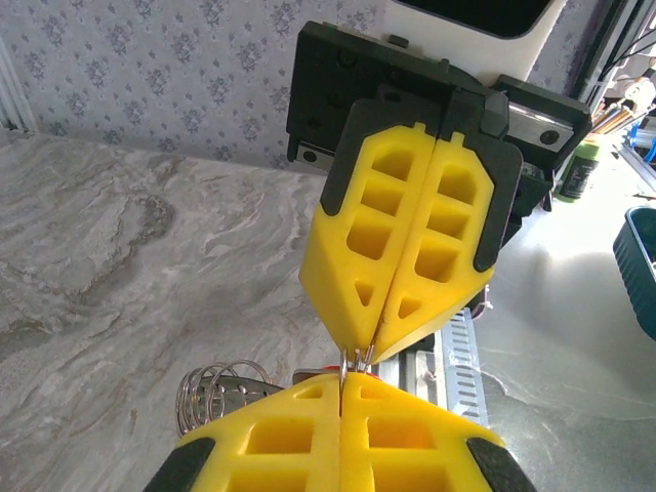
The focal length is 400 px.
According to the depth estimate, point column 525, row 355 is 45.4 cm from the camera.
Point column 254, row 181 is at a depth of 67.7 cm.
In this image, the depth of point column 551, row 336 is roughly 47.8 cm.
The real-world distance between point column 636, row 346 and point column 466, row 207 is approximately 50.5 cm.
